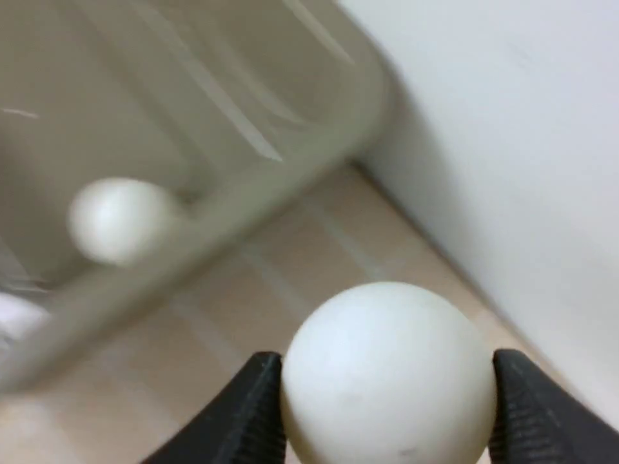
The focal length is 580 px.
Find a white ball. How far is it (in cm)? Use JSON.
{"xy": [387, 392], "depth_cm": 9.3}
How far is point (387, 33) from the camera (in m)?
0.208
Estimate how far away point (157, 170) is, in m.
0.281
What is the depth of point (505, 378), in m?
0.104
